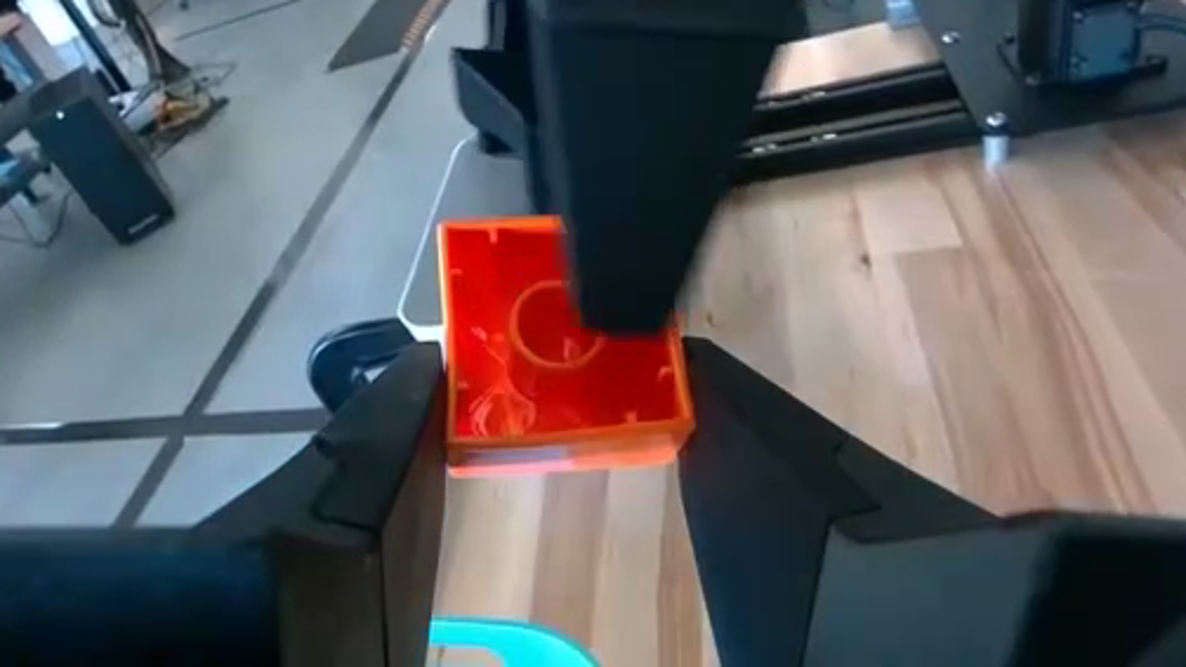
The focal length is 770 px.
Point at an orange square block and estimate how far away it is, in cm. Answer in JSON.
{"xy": [567, 394], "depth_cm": 9.6}
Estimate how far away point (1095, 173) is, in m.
0.395
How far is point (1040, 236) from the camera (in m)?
0.376
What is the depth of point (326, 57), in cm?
406.9
